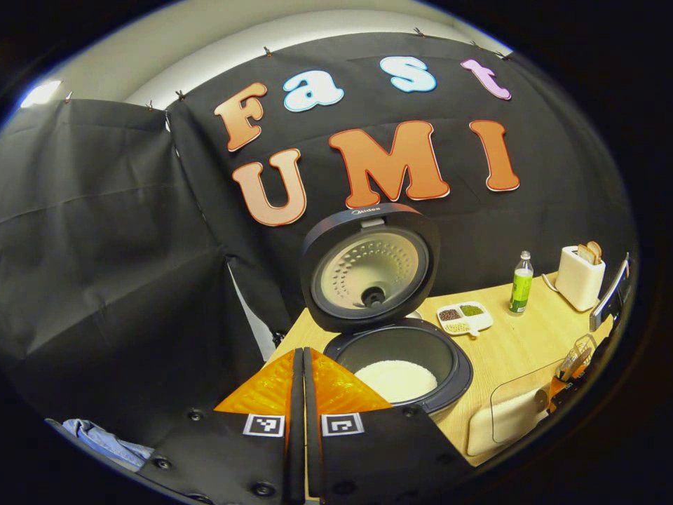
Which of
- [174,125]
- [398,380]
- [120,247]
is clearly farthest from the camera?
[174,125]

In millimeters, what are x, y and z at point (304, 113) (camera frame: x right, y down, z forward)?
(-92, -586, 681)

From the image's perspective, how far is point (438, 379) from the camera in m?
0.32

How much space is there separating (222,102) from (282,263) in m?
0.95

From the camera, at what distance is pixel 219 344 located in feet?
2.90

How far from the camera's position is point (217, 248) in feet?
3.27

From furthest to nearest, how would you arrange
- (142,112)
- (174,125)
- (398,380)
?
(174,125) > (142,112) > (398,380)

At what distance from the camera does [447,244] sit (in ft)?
2.37

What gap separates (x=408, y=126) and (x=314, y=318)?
708 millimetres

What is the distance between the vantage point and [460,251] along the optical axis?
713mm

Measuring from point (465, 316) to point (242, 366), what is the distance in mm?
1122

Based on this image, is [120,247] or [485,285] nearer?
[120,247]

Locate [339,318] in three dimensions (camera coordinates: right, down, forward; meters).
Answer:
(0.009, 0.138, 0.400)

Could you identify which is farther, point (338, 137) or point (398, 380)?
point (338, 137)

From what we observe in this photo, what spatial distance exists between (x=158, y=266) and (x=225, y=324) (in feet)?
1.65

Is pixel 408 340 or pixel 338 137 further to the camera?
pixel 338 137

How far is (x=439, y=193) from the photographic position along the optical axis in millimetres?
670

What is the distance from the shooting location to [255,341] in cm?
119.6

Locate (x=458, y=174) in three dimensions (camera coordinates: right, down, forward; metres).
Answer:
(0.420, -0.287, 0.631)

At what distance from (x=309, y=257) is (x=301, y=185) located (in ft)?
1.84

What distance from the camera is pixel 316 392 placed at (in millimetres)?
93

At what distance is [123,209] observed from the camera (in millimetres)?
505

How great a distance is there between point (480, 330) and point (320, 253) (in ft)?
1.75
